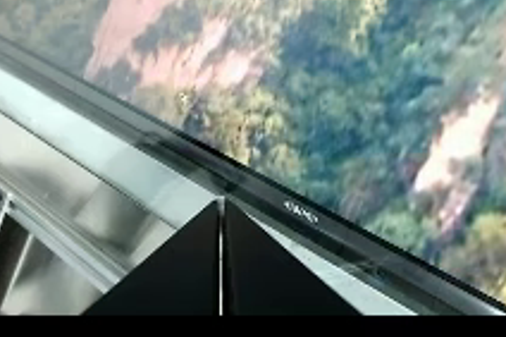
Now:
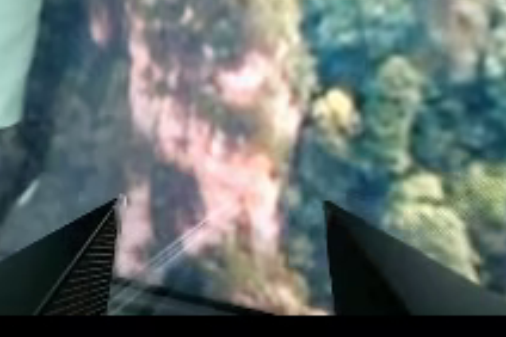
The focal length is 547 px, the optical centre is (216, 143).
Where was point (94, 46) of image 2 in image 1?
out of view
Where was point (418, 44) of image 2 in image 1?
out of view
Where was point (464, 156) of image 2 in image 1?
out of view
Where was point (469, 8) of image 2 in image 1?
out of view
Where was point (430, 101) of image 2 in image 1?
out of view
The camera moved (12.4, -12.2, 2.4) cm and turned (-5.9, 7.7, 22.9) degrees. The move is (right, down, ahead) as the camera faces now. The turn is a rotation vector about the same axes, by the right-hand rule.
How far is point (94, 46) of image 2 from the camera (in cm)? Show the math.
In image 1: out of view, so can't triangulate
Estimated depth ≈ 28.8 cm
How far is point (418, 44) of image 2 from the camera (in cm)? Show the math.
In image 1: out of view, so can't triangulate
Estimated depth ≈ 22.6 cm
